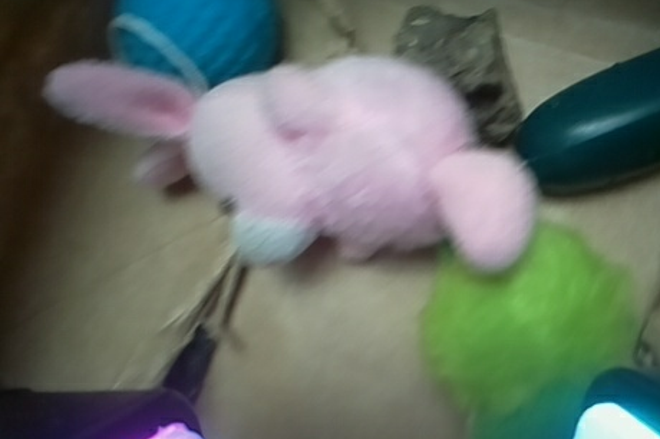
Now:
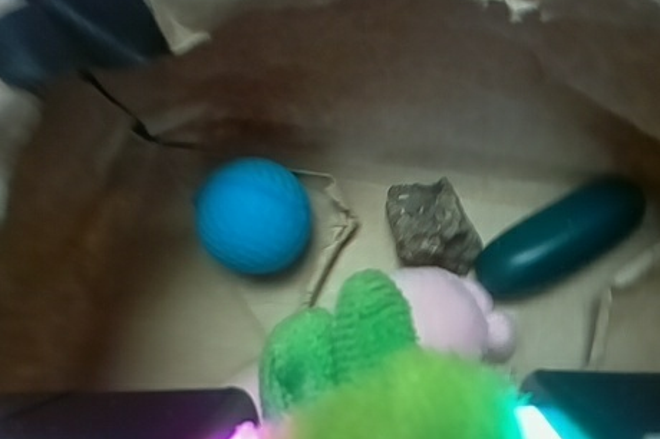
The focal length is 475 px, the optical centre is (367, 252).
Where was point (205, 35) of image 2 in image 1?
out of view
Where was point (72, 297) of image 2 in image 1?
[9, 121]
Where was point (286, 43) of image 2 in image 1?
out of view
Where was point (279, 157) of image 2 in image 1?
out of view
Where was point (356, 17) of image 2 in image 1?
out of view
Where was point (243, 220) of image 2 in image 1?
[179, 18]
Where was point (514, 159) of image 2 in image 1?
out of view
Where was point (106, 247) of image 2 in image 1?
[54, 63]
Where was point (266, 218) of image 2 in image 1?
[213, 20]
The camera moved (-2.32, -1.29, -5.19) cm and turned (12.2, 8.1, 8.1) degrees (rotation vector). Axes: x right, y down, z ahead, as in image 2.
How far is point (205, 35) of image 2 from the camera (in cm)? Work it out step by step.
In image 1: out of view, so can't triangulate
Depth ≈ 11.9 cm
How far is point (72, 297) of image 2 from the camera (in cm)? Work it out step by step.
In image 1: (9, 121)
Lens distortion: too large to triangulate
Depth ≈ 18.7 cm
